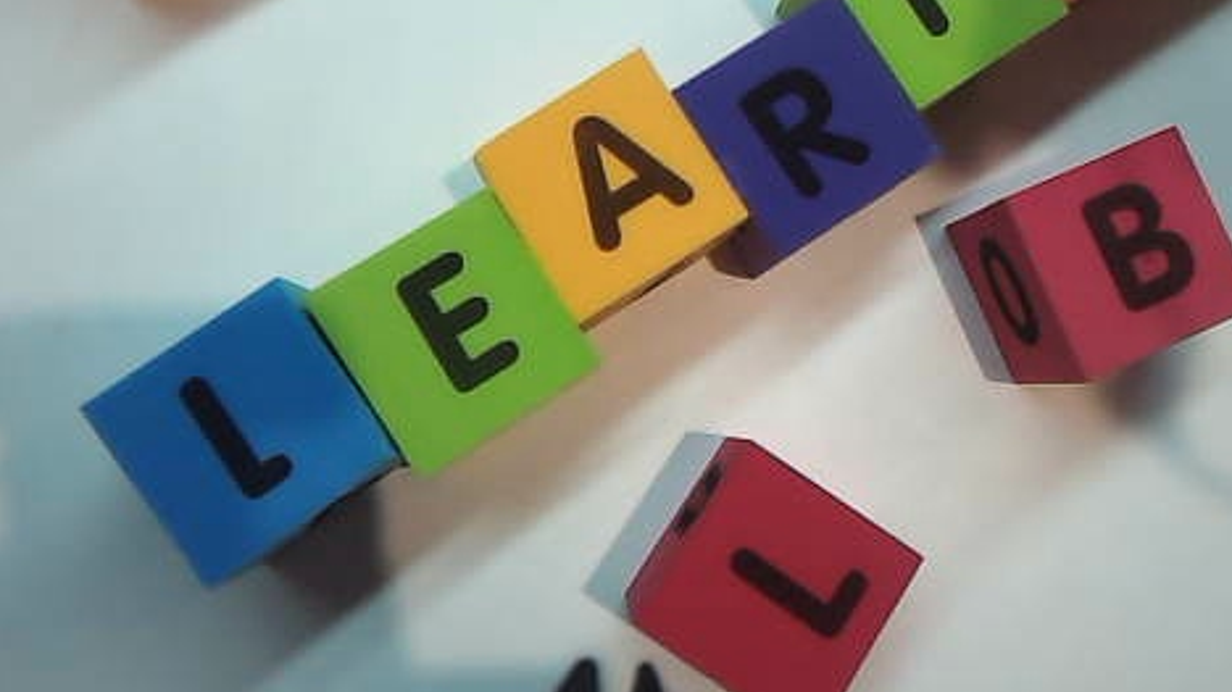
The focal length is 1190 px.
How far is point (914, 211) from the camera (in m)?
0.349
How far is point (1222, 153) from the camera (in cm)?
36.3
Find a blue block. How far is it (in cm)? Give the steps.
Pixel: (240, 432)
Endpoints: (185, 340), (306, 522)
Size in pixels = √((306 − 185)² + (522 − 340)²) = 219 px
Real size ≈ 5.0 cm
Depth = focal length × real size / size in pixels = 1190 × 5.0 / 219 = 27.2 cm
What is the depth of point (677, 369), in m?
0.334
